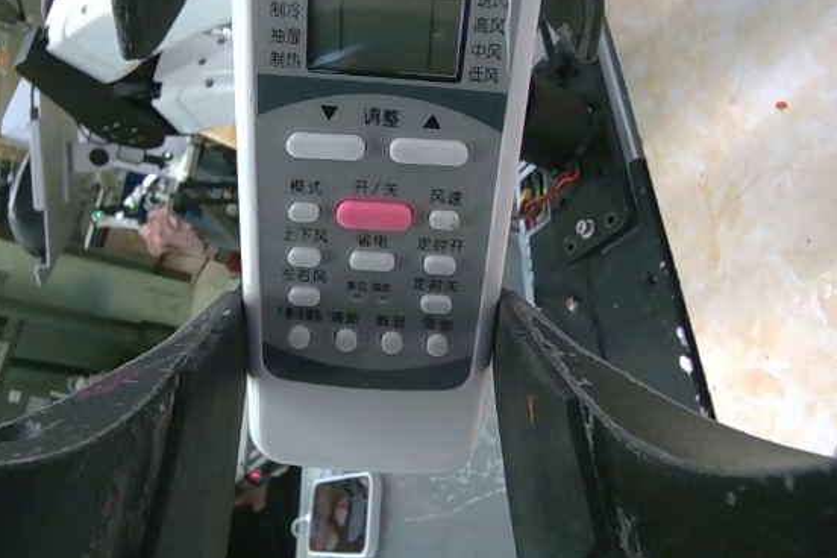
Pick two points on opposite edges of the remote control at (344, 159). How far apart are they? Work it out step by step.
Physical span ≈ 5.2 cm
Opposite edges: (238, 159), (517, 159)
Span in pixels = 517 − 238 = 279 px
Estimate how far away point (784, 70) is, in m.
0.36
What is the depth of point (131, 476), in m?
0.07
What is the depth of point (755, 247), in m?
0.35
